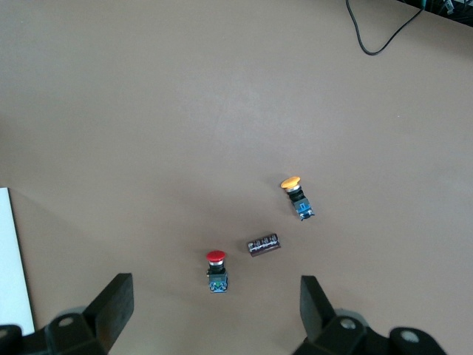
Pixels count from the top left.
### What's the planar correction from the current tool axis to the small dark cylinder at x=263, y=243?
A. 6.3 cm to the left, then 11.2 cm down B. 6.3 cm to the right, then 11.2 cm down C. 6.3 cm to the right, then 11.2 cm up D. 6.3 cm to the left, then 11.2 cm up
B

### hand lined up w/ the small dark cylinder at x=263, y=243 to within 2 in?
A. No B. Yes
A

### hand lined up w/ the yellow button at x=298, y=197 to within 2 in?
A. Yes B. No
B

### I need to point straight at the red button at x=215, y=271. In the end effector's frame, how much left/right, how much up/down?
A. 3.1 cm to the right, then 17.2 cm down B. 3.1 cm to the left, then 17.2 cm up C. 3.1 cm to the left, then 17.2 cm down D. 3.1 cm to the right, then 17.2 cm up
C

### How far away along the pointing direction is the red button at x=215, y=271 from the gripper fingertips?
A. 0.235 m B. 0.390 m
B

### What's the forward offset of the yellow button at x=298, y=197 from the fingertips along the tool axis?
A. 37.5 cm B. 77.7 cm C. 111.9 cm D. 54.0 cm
A

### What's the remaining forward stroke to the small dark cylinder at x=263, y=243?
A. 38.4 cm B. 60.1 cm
A

